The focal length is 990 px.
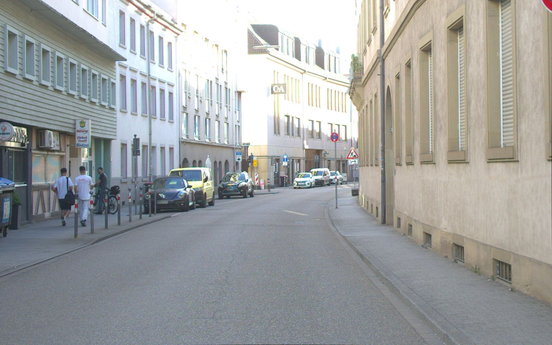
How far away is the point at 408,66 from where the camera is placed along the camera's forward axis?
78.2ft

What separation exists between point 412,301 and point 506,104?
10.6 feet

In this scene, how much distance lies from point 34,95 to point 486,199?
1697 cm

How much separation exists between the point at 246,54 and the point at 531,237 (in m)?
66.9

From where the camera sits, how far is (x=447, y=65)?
1733 cm

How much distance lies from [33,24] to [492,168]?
58.3 ft

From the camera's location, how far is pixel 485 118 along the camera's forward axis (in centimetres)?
1430

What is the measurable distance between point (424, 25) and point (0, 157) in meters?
11.5

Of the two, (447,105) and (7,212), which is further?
(7,212)

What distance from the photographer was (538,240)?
11.5m

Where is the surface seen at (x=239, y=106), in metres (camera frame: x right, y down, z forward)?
(-2.60, -4.71, 75.07)

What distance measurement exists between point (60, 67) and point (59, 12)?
2.19 meters

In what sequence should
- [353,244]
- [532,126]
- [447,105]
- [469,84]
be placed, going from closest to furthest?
[532,126] < [469,84] < [447,105] < [353,244]

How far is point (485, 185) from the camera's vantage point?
47.2ft

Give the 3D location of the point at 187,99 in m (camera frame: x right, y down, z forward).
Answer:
(-5.09, -4.09, 57.87)

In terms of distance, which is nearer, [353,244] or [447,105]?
[447,105]

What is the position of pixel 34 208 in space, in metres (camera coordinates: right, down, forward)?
(-7.12, 1.16, 29.28)

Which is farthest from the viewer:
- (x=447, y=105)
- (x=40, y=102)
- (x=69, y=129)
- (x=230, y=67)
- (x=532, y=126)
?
(x=230, y=67)

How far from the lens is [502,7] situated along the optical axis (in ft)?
44.0

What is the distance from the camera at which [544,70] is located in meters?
11.2

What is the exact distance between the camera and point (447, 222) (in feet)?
57.5

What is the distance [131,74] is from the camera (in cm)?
4527

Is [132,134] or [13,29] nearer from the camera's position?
[13,29]
